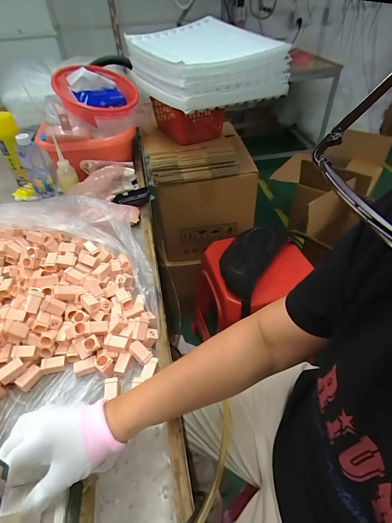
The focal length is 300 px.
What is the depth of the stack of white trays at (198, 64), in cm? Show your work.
Edge pixels: (132, 77), (291, 47)
Physical size ≈ 44.3 cm
Apparent size = √((291 - 132)² + (77 - 47)²) = 162 px
Depth = focal length · physical size / apparent size = 300 · 44.3 / 162 = 82.0 cm
